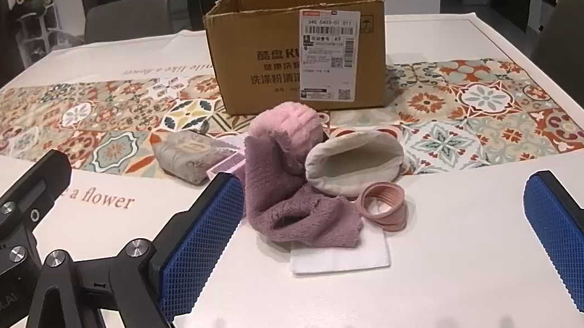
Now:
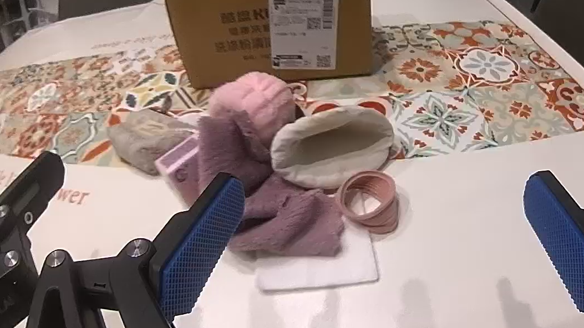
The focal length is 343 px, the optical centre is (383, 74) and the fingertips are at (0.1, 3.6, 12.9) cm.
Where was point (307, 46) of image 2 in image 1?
[331, 81]
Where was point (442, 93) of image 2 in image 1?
[445, 122]
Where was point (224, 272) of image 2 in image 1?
[263, 260]
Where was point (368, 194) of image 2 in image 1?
[382, 201]
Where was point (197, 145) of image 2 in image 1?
[243, 159]
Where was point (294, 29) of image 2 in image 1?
[320, 67]
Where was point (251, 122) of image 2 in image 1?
[289, 141]
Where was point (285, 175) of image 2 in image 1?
[315, 184]
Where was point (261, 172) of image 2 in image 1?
[295, 183]
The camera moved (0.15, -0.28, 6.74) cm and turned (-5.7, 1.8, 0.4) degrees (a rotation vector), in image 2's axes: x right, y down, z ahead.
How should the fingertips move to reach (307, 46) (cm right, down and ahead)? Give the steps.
Match in image 1: (331, 81)
Lens distortion: too large to triangulate
Estimated depth ≈ 36.9 cm
Right of the camera ≈ -8.3 cm
Down from the camera ≈ -3.1 cm
From the fingertips = (right, down, depth) − fingertips = (-8.3, -3.1, 36.9) − (0.1, 3.6, 12.9) = (-8.4, -6.7, 24.0) cm
Between the fingers? no
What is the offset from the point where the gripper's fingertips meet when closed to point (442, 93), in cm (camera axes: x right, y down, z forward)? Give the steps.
Match in image 1: (445, 122)
Lens distortion: small
Without the rotation = (445, 122) rotated by (5.7, -1.8, -0.4) degrees = (434, 87)
Parallax in x = 434 − 442 = -8 px, too small to triangulate
Estimated depth ≈ 37.2 cm
Right of the camera = (x − centre x) × depth ÷ focal length = (442 − 383) × 37.2 ÷ 343 = 6.4 cm
Down from the camera = (y − centre y) × depth ÷ focal length = (93 − 74) × 37.2 ÷ 343 = 2.1 cm
From the fingertips = (right, down, depth) − fingertips = (6.4, 2.1, 37.2) − (0.1, 3.6, 12.9) = (6.3, -1.5, 24.3) cm
Between the fingers? no
